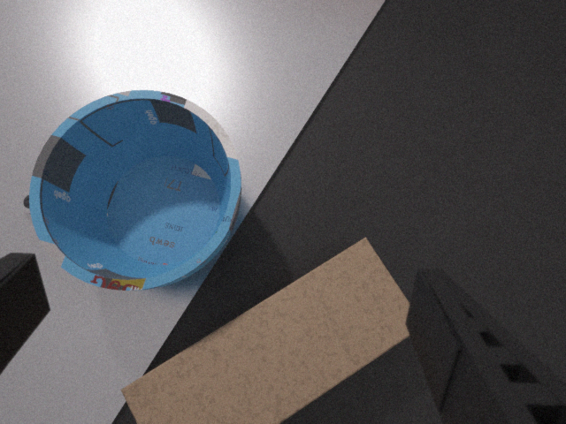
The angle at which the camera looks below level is 77 deg.
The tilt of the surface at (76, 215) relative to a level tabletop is 75 deg.
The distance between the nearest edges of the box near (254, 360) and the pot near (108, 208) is 31 mm.
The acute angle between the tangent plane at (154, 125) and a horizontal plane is 77 deg.
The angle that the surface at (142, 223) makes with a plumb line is 90 deg.
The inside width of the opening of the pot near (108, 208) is 91 mm.
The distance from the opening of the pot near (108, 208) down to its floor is 50 mm.
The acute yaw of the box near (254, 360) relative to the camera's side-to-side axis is 32 deg.
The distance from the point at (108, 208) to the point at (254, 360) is 125 mm.
